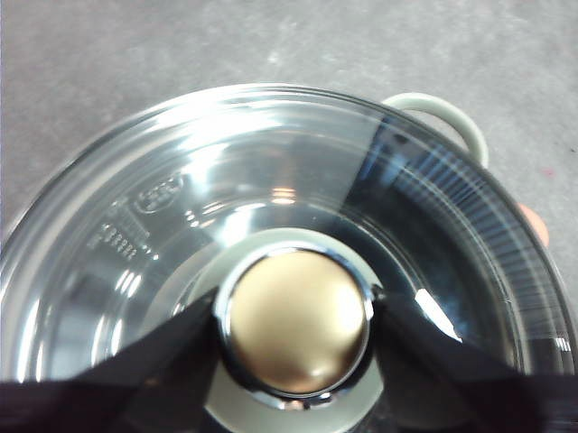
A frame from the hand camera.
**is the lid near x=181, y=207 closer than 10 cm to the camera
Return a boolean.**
false

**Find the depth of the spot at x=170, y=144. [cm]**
That's 20.1 cm.

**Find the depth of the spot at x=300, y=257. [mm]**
It's about 112 mm away.

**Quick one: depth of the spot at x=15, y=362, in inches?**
About 6.3 in.

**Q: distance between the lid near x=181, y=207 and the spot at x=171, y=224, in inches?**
Estimated: 0.4 in.

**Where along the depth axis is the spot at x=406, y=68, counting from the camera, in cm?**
I'd estimate 38.8 cm.

